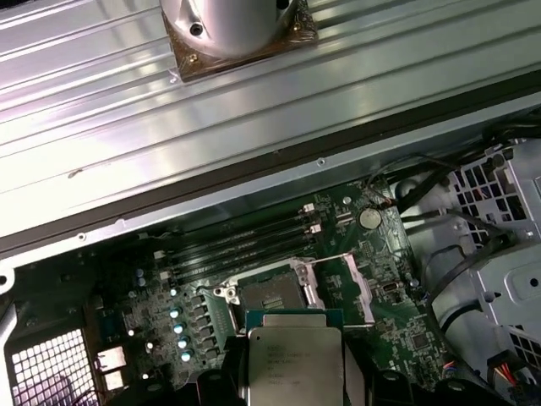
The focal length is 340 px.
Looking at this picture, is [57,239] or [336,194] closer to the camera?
[57,239]

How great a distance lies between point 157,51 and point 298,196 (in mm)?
242

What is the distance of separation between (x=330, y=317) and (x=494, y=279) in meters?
0.158

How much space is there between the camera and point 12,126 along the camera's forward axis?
0.381m

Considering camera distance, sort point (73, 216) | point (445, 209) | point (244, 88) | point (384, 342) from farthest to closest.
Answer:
point (244, 88) > point (445, 209) > point (384, 342) > point (73, 216)

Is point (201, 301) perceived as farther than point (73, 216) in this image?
Yes

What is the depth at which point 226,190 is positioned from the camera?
0.600 ft

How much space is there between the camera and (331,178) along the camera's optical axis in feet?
0.957

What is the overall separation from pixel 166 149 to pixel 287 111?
0.463 feet

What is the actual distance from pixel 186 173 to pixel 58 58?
212mm

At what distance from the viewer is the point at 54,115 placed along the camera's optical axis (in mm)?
382

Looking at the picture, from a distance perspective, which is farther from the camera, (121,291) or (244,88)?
(244,88)

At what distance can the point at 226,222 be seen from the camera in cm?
32.8

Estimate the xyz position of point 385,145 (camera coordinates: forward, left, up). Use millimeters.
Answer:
(183, -63, 34)

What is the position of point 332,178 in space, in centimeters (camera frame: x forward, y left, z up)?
(29.8, -5.5, 2.5)

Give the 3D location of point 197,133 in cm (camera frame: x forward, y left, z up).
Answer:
(37.1, 8.1, 8.2)

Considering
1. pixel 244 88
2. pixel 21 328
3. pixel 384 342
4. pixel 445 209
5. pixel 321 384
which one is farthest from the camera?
pixel 244 88

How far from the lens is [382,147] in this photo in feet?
0.601

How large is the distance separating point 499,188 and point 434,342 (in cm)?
15.2

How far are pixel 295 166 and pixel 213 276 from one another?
0.180 metres

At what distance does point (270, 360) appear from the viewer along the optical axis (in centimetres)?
14.4

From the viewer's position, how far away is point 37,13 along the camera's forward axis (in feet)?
1.302

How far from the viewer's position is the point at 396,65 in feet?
1.208
